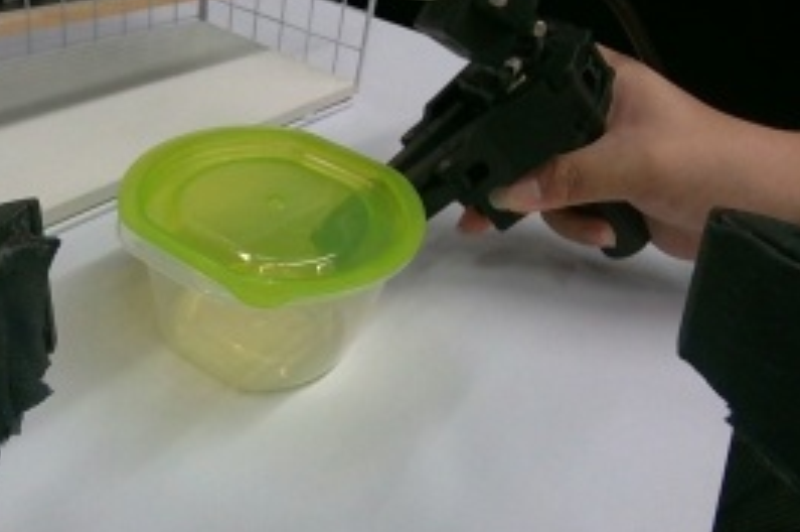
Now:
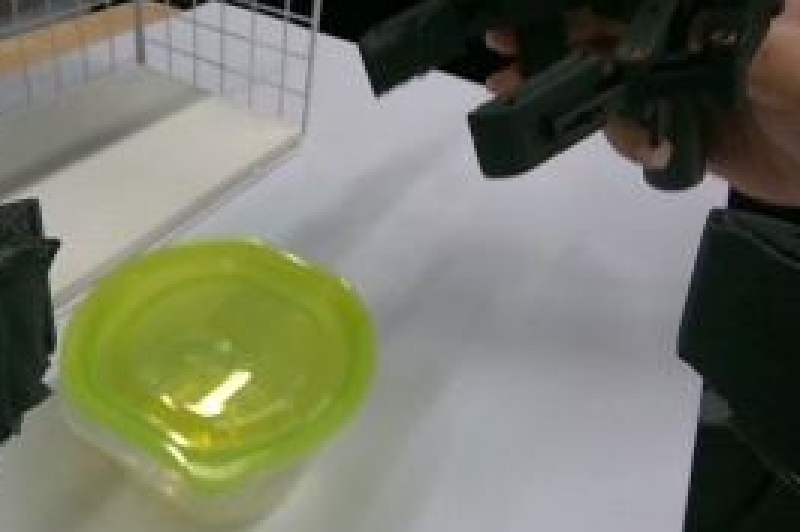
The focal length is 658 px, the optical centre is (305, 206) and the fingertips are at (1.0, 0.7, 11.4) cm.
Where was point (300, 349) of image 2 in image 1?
[350, 219]
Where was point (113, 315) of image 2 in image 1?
[172, 174]
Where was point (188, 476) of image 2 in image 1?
[237, 295]
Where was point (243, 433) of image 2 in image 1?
[293, 271]
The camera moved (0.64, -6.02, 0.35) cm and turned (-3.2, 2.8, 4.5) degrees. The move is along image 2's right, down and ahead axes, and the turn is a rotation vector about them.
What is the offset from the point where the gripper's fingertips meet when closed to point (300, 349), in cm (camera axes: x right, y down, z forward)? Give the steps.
Same point in image 1: (350, 219)
Lens distortion: small
With the camera's turn undone = (350, 219) rotated by (3.2, -2.8, -4.5) degrees = (317, 180)
Disparity in y = 180 - 349 = -169 px
Pixels from centre = 180 - 206 = -26 px
Depth = (focal length * move down - pixels from centre * move ahead) / disparity = (658 * (-6.02) - (-26) * 0.35) / (-169) = (-3961.16 - (-9.1)) / (-169) = -3952.06 / (-169) = 23.4 cm
Right of the camera = (x - centre x) * depth / focal length = (300 - 305) * 23.4 / 658 = -0.2 cm
Down from the camera = (y - centre y) * depth / focal length = (349 - 206) * 23.4 / 658 = 5.1 cm
Offset = (right, down, depth) - fingertips = (-0.2, 5.1, 23.4) - (1.0, 0.7, 11.4) = (-1.2, 4.4, 12.0) cm
Is that point where the fingertips would close? no
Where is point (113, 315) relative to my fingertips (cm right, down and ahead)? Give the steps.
Same point in image 1: (172, 174)
Lens distortion: small
With the camera's turn undone = (172, 174) rotated by (3.2, -2.8, -4.5) degrees = (134, 148)
Disparity in y = 148 - 315 = -167 px
Pixels from centre = 148 - 206 = -58 px
Depth = (focal length * move down - pixels from centre * move ahead) / disparity = (658 * (-6.02) - (-58) * 0.35) / (-167) = (-3961.16 - (-20.3)) / (-167) = -3940.86 / (-167) = 23.6 cm
Right of the camera = (x - centre x) * depth / focal length = (113 - 305) * 23.6 / 658 = -6.9 cm
Down from the camera = (y - centre y) * depth / focal length = (315 - 206) * 23.6 / 658 = 3.9 cm
Offset = (right, down, depth) - fingertips = (-6.9, 3.9, 23.6) - (1.0, 0.7, 11.4) = (-7.9, 3.2, 12.2) cm
Is that point where the fingertips would close? no
